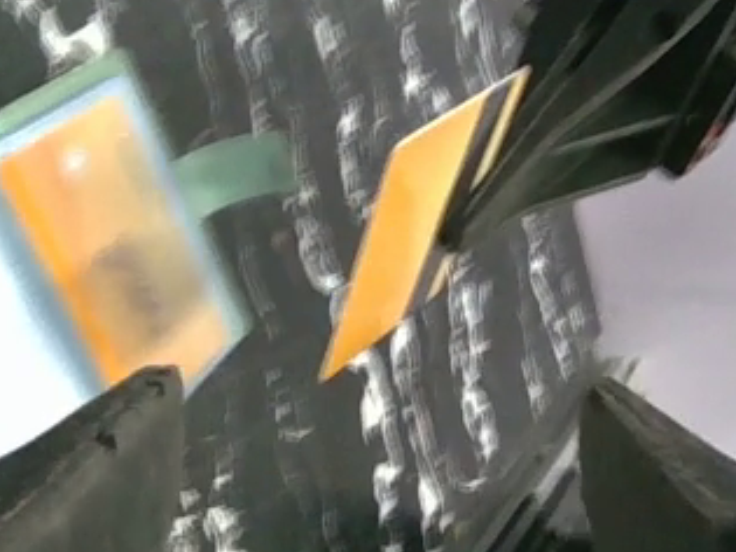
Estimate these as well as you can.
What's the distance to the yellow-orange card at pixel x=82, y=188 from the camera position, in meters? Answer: Estimated at 0.280 m.
